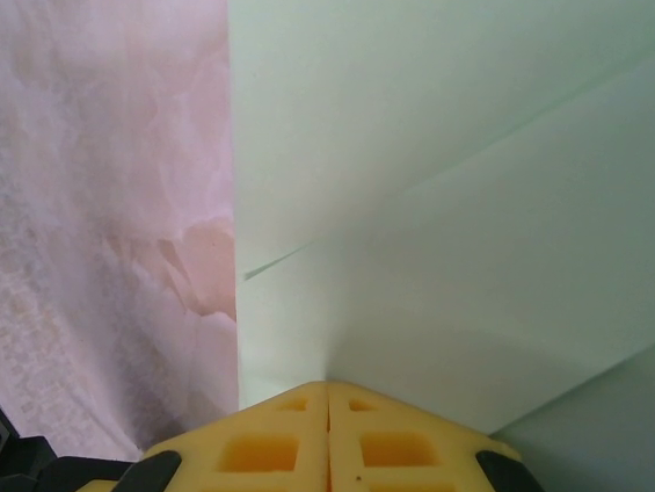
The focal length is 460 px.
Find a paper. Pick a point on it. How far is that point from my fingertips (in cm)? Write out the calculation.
Where the fingertips would meet: at (332, 403), depth ≈ 9.3 cm
Paper: at (541, 261), depth ≈ 5.7 cm
Forward = object depth − fingertip depth = 5.7 − 9.3 = -3.6 cm
Right of the fingertips ≈ 2.6 cm
Down from the fingertips ≈ -3.1 cm
Straight-line distance = √(forward² + right² + down²) = √((-3.6)² + 2.6² + (-3.1)²) = 5.4 cm
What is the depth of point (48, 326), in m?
0.243
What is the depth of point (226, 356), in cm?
11.8
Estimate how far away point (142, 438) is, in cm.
18.6
